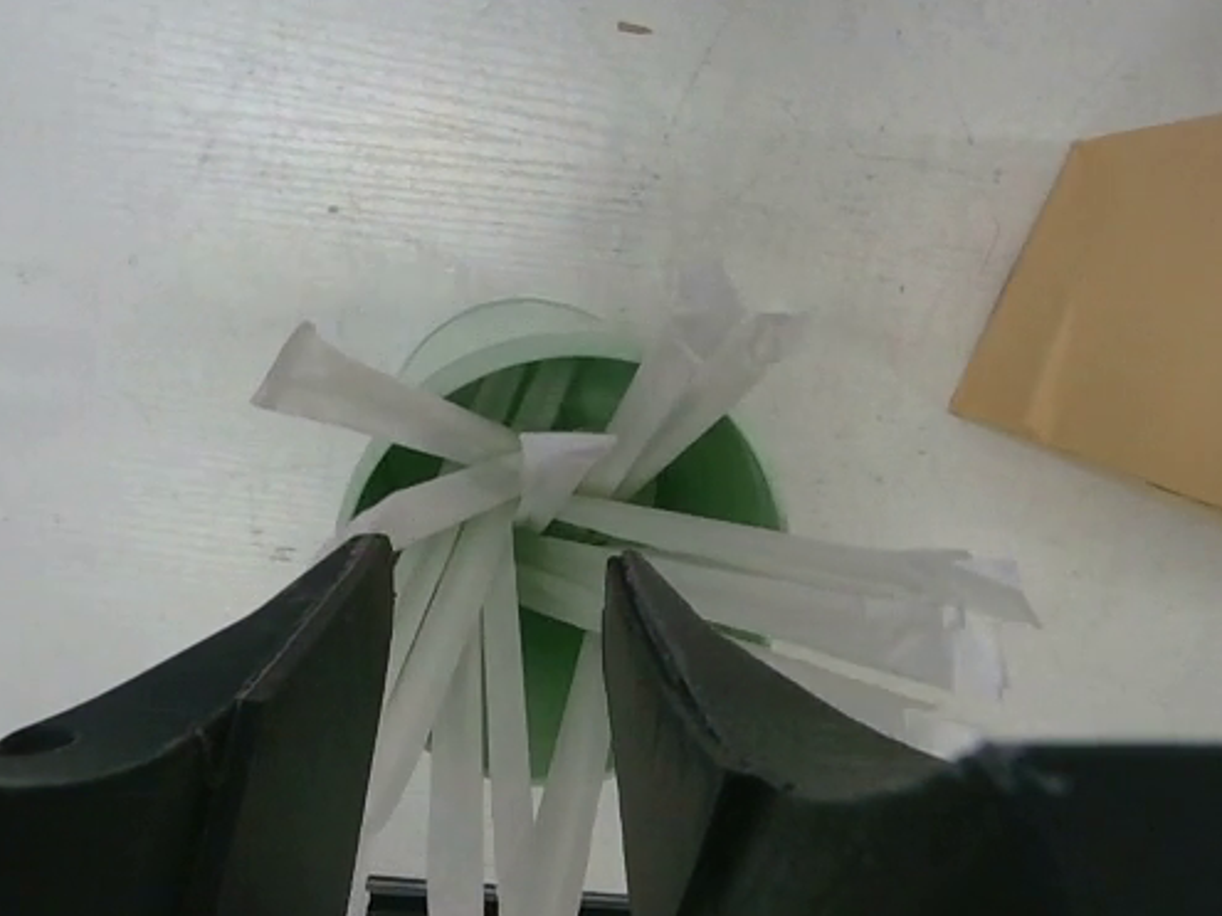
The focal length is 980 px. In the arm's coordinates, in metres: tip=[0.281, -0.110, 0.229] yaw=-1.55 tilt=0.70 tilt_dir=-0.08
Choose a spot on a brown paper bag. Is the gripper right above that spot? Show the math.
Brown paper bag: pixel (1151, 349)
Spot straight below the gripper: (485, 471)
Error right in the picture ~ 0.193 m
Error up in the picture ~ 0.022 m
Picture right, in the arm's axes = (cos(yaw), sin(yaw)) = (cos(-1.55), sin(-1.55)) = (0.021, -1.000)
Picture up, in the arm's axes = (-sin(yaw), cos(yaw)) = (1.000, 0.021)
Move = error right * picture right + error up * picture up = 0.193 * (0.021, -1.000) + 0.022 * (1.000, 0.021) = (0.026, -0.193) m
Goal = tip + move = (0.281, -0.110) + (0.026, -0.193) = (0.307, -0.303) m
Length of the move = sqrt(0.026**2 + (-0.193)**2) = 0.195 m
Lined up (within 0.02 m)? 0.195 >= 0.02, so no
